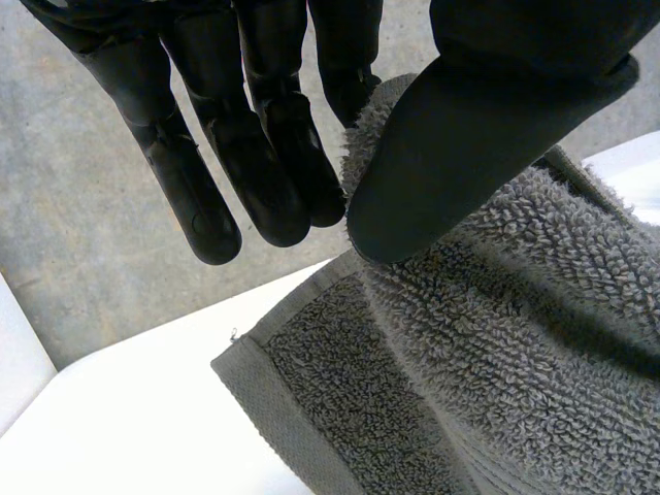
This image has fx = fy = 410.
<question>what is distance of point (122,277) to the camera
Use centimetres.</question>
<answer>63.3 centimetres</answer>
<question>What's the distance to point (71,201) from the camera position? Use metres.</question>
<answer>0.597 metres</answer>
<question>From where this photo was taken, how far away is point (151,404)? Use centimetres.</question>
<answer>40.0 centimetres</answer>
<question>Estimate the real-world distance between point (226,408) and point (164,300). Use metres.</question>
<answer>0.361 metres</answer>
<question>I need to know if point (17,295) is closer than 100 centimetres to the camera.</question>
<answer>yes</answer>
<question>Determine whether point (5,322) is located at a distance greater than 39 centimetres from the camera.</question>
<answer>yes</answer>
